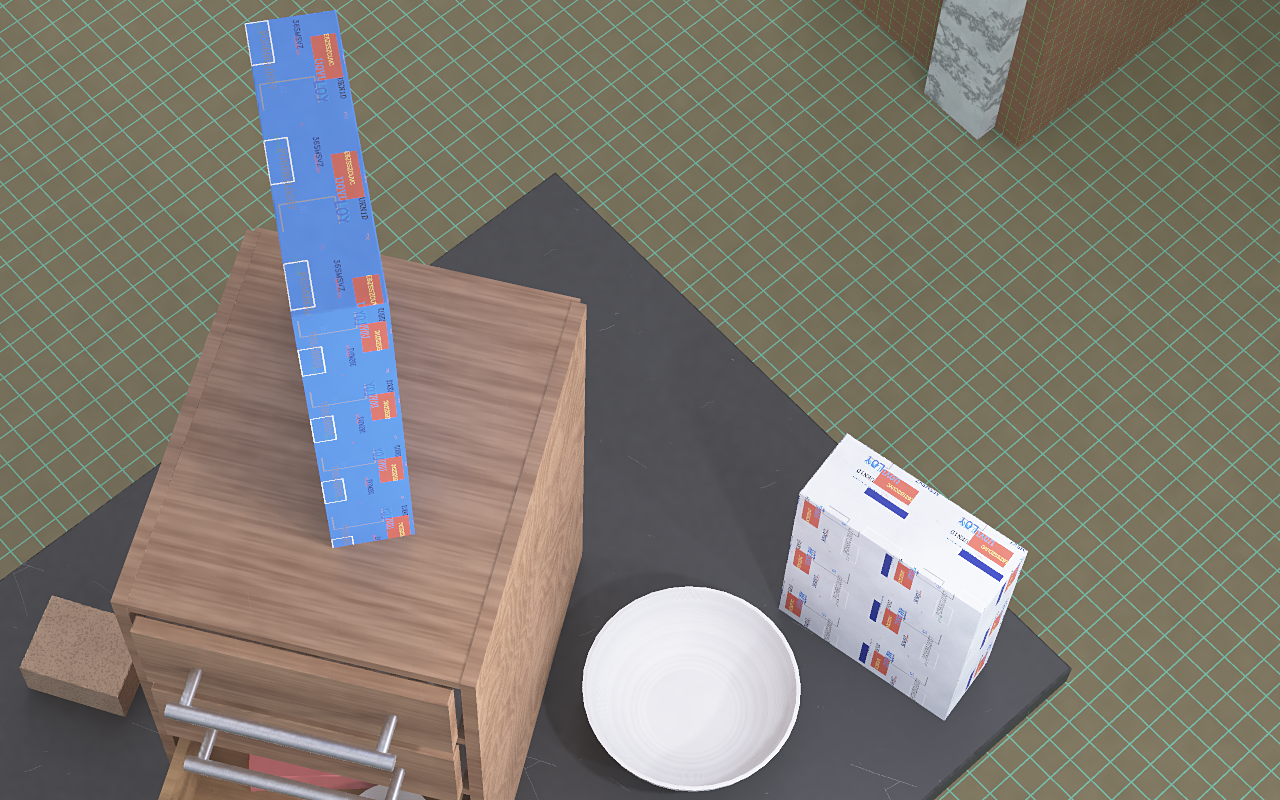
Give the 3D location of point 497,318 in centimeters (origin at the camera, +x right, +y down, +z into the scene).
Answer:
(-9.5, -5.4, 177.2)

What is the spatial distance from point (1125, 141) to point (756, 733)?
1.519 meters

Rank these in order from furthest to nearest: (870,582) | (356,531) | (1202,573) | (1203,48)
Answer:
(1203,48) > (1202,573) > (870,582) > (356,531)

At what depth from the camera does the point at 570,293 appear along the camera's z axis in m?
2.243

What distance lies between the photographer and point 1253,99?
3.384 metres

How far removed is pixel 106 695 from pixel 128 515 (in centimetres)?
17.5

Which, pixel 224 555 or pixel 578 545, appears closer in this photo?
pixel 224 555

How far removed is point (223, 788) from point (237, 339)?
0.357 m

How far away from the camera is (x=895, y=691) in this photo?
6.824ft

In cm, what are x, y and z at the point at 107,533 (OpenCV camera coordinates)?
(-42.7, 10.7, 212.6)

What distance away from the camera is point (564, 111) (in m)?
3.347

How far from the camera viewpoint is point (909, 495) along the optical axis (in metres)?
1.927

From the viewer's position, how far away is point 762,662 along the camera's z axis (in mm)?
2065

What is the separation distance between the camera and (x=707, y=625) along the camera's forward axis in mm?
2079

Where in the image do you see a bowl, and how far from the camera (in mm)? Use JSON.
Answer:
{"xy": [691, 688], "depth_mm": 2072}

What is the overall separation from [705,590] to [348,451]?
54.5cm

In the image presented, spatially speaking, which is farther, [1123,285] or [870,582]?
[1123,285]

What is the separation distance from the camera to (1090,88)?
11.076 ft
